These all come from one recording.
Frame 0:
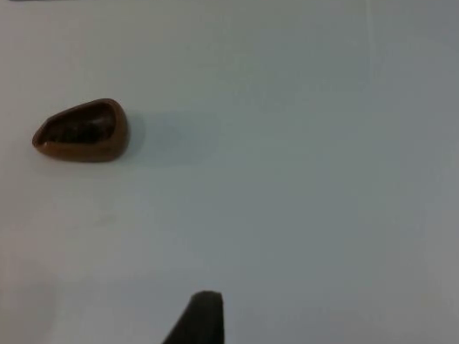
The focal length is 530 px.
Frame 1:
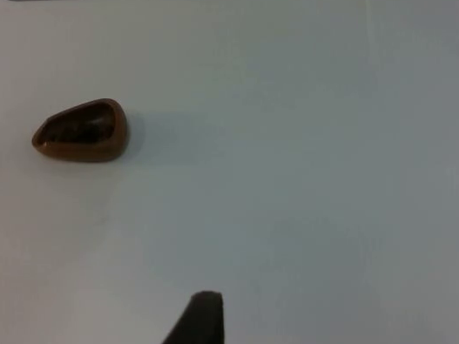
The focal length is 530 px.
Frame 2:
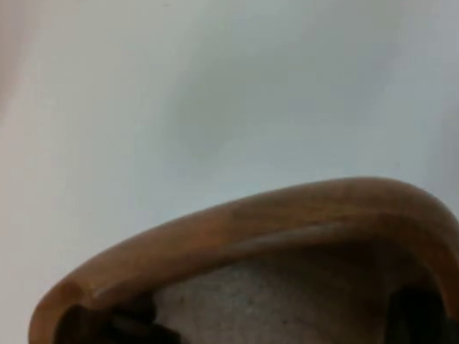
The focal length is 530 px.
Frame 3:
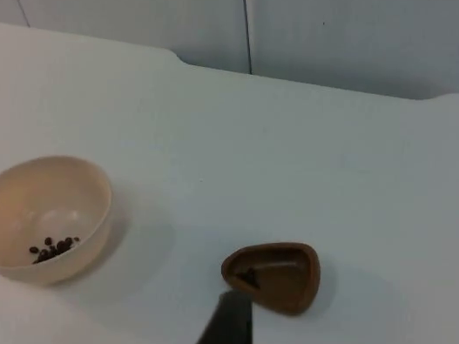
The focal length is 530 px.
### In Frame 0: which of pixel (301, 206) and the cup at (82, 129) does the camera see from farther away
The cup at (82, 129).

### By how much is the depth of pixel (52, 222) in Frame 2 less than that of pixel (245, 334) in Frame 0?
10.9 cm.

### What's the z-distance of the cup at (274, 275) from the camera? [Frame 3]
51.8 cm.

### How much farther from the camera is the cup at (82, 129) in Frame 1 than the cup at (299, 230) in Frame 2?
46.5 cm.

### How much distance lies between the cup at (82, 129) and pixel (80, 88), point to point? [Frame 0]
8.7 cm.

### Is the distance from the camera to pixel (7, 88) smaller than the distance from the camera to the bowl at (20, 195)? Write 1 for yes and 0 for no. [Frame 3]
0

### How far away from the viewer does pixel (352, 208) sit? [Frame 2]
9.9 cm.

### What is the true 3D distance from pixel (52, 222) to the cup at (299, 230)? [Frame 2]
22.7 cm.

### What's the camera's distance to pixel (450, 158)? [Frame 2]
27.7 cm.

